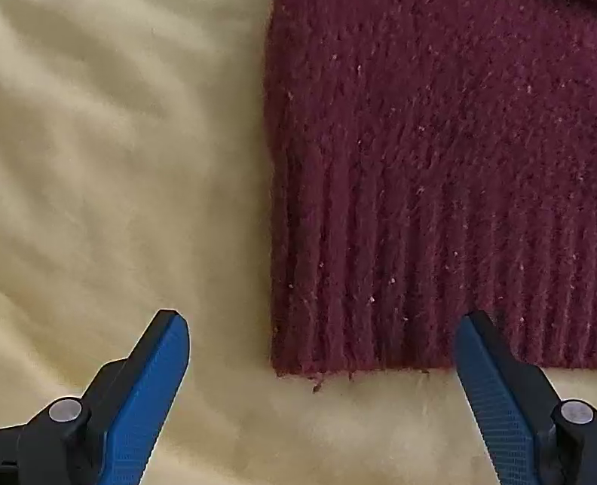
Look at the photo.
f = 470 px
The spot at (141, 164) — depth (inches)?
7.0 in.
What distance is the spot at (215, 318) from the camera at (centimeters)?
17.3 cm or so.
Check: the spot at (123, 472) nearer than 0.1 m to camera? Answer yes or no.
yes
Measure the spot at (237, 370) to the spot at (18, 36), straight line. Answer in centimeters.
Roughly 18.5 cm.
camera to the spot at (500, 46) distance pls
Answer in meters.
Maybe 0.197 m.
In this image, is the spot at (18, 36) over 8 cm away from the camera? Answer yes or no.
yes
